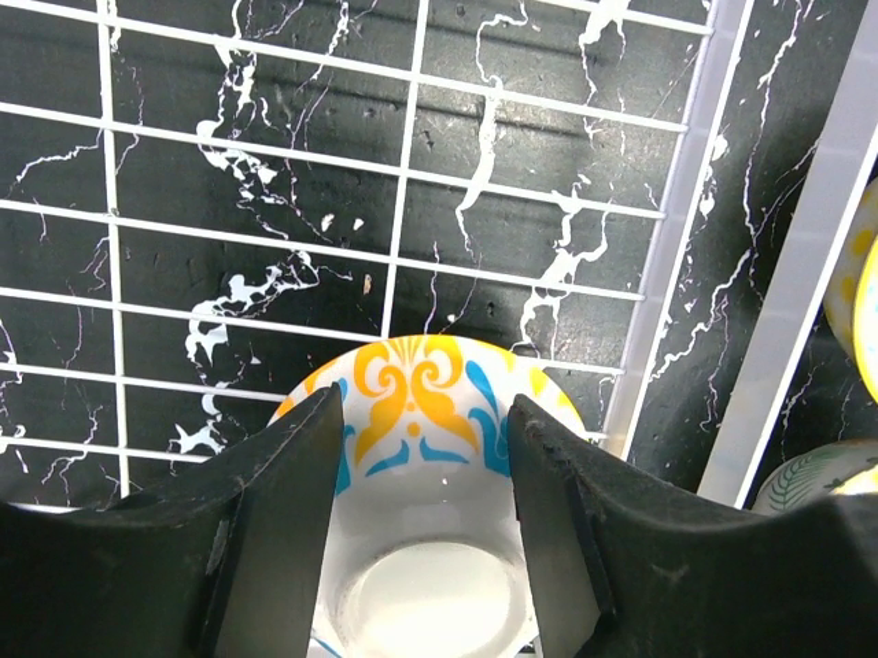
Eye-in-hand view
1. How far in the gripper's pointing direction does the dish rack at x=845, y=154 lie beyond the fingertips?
about 16 mm
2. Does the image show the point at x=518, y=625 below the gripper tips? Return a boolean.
true
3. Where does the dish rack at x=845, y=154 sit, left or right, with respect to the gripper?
right
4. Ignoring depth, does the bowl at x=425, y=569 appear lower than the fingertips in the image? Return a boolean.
true
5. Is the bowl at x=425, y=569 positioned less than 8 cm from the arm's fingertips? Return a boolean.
true
